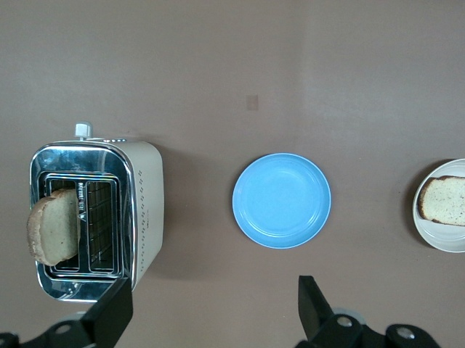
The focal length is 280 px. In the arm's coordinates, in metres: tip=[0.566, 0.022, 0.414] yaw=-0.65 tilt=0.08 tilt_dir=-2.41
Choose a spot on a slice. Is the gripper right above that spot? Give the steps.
Slice: at (52, 221)
Going straight down, the gripper lands at: (232, 173)
Error right in the image ≈ -0.246 m
Error up in the image ≈ -0.031 m
Image right, in the arm's axes = (cos(yaw), sin(yaw)) = (cos(-0.65), sin(-0.65)) = (0.796, -0.605)
Image up, in the arm's axes = (-sin(yaw), cos(yaw)) = (0.605, 0.796)
Move = error right × image right + error up × image up = -0.246 × (0.796, -0.605) + (-0.031) × (0.605, 0.796) = (-0.215, 0.124) m
New position = tip + move = (0.566, 0.022) + (-0.215, 0.124) = (0.351, 0.146) m
Length of the move = √((-0.215)² + 0.124²) = 0.248 m
Lined up (within 0.02 m)? 0.248 ≥ 0.02, so no
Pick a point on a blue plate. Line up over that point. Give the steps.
Blue plate: at (281, 196)
Going straight down, the gripper lands at: (232, 173)
Error right in the image ≈ 0.100 m
Error up in the image ≈ -0.047 m
Image right, in the arm's axes = (cos(yaw), sin(yaw)) = (cos(-0.65), sin(-0.65)) = (0.796, -0.605)
Image up, in the arm's axes = (-sin(yaw), cos(yaw)) = (0.605, 0.796)
Move = error right × image right + error up × image up = 0.100 × (0.796, -0.605) + (-0.047) × (0.605, 0.796) = (0.051, -0.098) m
New position = tip + move = (0.566, 0.022) + (0.051, -0.098) = (0.617, -0.076) m
Length of the move = √(0.051² + (-0.098)²) = 0.110 m
Lined up before moving (within 0.02 m)? 0.110 ≥ 0.02, so no
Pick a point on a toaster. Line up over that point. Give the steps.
Toaster: at (115, 174)
Going straight down, the gripper lands at: (232, 173)
Error right in the image ≈ -0.162 m
Error up in the image ≈ 0.030 m
Image right, in the arm's axes = (cos(yaw), sin(yaw)) = (cos(-0.65), sin(-0.65)) = (0.796, -0.605)
Image up, in the arm's axes = (-sin(yaw), cos(yaw)) = (0.605, 0.796)
Move = error right × image right + error up × image up = -0.162 × (0.796, -0.605) + 0.030 × (0.605, 0.796) = (-0.111, 0.122) m
New position = tip + move = (0.566, 0.022) + (-0.111, 0.122) = (0.455, 0.144) m
Length of the move = √((-0.111)² + 0.122²) = 0.165 m
Lined up before moving (within 0.02 m)? 0.165 ≥ 0.02, so no
